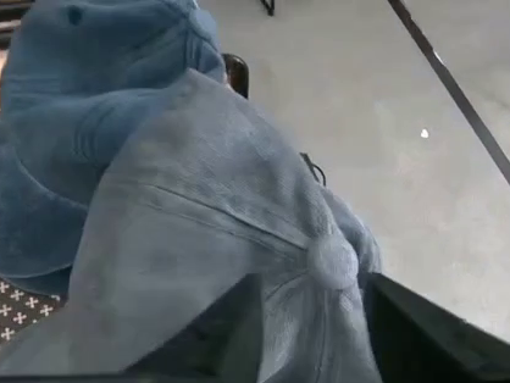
Operator: After rotating the picture half a turn, is the hat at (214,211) on the right or left of the button at (332,260)?
Robot: right
Operator: If this photo were mirrored top-to-bottom, would the hat appear on the right or left of the button at (332,260)?
Robot: left
